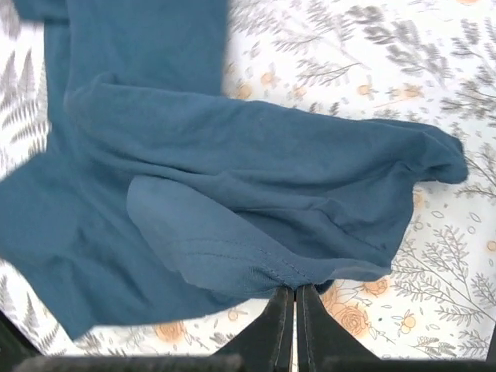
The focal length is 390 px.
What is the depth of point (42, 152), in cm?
38.1
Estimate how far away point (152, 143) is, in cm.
32.7
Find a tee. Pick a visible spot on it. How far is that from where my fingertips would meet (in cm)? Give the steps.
Where the fingertips would meet: pixel (296, 290), depth ≈ 14.9 cm
Tee: pixel (280, 185), depth ≈ 32.2 cm
Forward = object depth − fingertip depth = 32.2 − 14.9 = 17.3 cm
Right of the fingertips ≈ -1.5 cm
Down from the fingertips ≈ -6.3 cm
Total distance = √(forward² + right² + down²) = √(17.3² + (-1.5)² + (-6.3)²) = 18.5 cm
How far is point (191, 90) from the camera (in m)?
0.35
